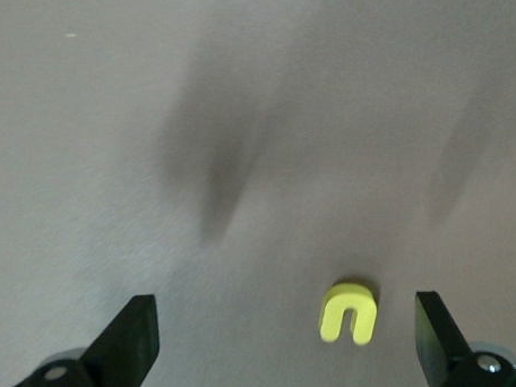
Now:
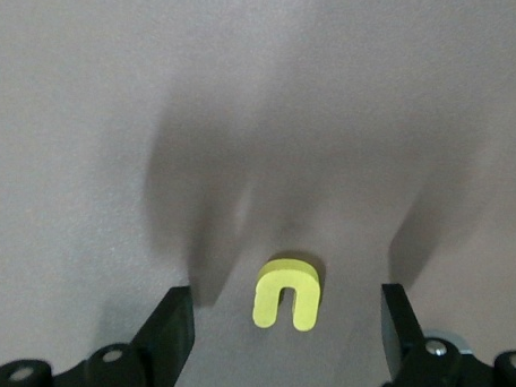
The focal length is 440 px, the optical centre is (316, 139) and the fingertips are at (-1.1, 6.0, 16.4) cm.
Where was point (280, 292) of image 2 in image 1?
[343, 312]
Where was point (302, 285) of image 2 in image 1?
[362, 306]
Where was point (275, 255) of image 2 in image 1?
[339, 279]
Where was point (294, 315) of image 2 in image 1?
[354, 330]
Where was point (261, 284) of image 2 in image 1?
[329, 305]
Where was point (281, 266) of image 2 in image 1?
[345, 290]
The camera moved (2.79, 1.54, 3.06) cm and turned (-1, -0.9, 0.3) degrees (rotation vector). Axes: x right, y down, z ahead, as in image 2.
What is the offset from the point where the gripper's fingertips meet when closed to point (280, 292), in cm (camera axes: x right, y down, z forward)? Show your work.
In image 1: (343, 312)
Lens distortion: small
Corrected for the turn = (343, 312) rotated by (1, 0.9, -0.3) degrees = (351, 303)
Disparity in x = 351 − 280 = 71 px
Pixels from centre = 351 − 316 = 35 px
Depth = (focal length × move right − pixels from centre × move ahead) / disparity = (440 × 2.79 − 35 × 3.06) / 71 = (1227.6 − 107.1) / 71 = 1120.5 / 71 = 15.8 cm
Right of the camera = (x − centre x) × depth / focal length = (280 − 316) × 15.8 / 440 = -1.3 cm
Down from the camera = (y − centre y) × depth / focal length = (292 − 139) × 15.8 / 440 = 5.5 cm
Offset = (right, down, depth) − fingertips = (-1.3, 5.5, 15.8) − (-1.1, 6.0, 16.4) = (-0.2, -0.5, -0.6) cm
Between the fingers? yes
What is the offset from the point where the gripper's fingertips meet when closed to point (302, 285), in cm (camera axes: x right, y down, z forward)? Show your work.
In image 1: (362, 306)
Lens distortion: small
Corrected for the turn = (362, 306) rotated by (1, 0.9, -0.3) degrees = (370, 297)
Disparity in x = 370 − 302 = 68 px
Pixels from centre = 370 − 316 = 54 px
Depth = (focal length × move right − pixels from centre × move ahead) / disparity = (440 × 2.79 − 54 × 3.06) / 68 = (1227.6 − 165.24) / 68 = 1062.36 / 68 = 15.6 cm
Right of the camera = (x − centre x) × depth / focal length = (302 − 316) × 15.6 / 440 = -0.5 cm
Down from the camera = (y − centre y) × depth / focal length = (285 − 139) × 15.6 / 440 = 5.2 cm
Offset = (right, down, depth) − fingertips = (-0.5, 5.2, 15.6) − (-1.1, 6.0, 16.4) = (0.6, -0.8, -0.8) cm
Between the fingers? yes
